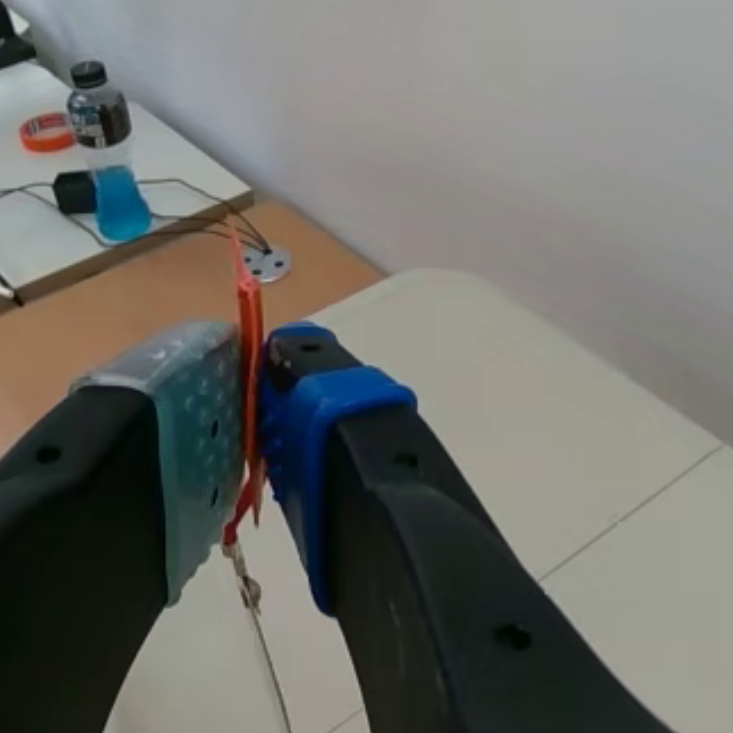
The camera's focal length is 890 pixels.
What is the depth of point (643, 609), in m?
0.478
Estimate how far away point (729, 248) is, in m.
0.666
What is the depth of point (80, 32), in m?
1.564
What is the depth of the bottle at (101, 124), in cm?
109.5
